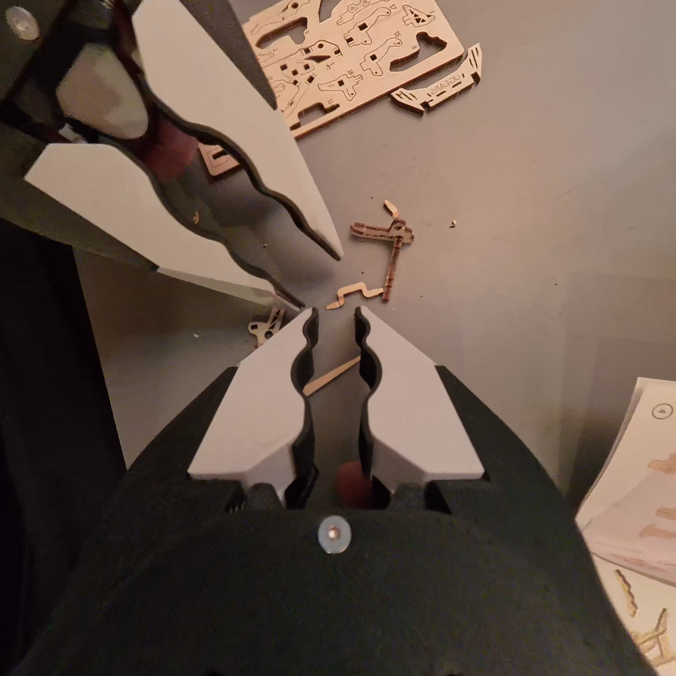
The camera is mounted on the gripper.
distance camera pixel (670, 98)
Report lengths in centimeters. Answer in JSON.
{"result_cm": 15.5}
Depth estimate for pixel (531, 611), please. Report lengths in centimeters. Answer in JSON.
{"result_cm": 4.1}
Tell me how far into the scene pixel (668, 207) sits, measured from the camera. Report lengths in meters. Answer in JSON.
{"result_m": 0.149}
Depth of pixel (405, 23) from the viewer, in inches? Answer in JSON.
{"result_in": 6.7}
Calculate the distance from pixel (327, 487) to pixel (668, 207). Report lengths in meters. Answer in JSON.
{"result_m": 0.231}
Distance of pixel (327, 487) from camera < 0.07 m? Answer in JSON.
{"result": false}
